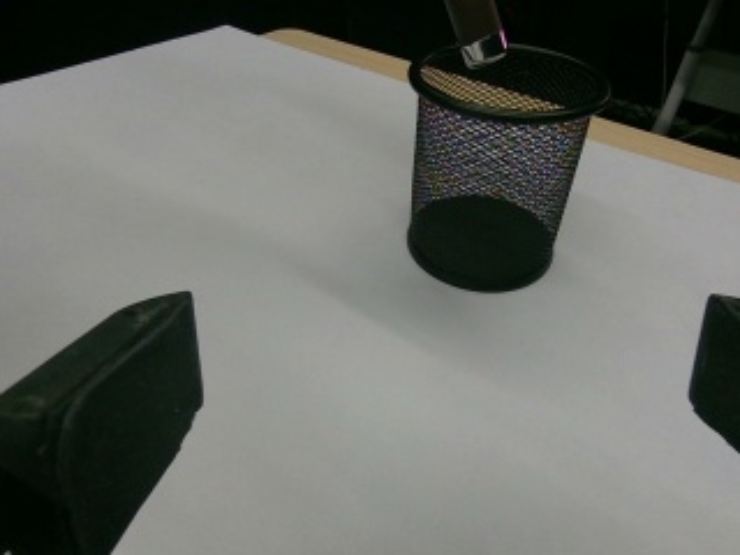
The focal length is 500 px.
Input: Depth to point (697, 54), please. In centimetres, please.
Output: About 131.0 centimetres.
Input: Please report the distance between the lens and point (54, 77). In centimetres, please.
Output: I'd estimate 46.4 centimetres.
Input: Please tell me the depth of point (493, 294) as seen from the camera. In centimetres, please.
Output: It's about 25.7 centimetres away.
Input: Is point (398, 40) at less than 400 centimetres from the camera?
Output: yep
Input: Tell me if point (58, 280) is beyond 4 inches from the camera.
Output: yep
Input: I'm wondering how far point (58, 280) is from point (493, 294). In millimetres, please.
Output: Around 224 millimetres.
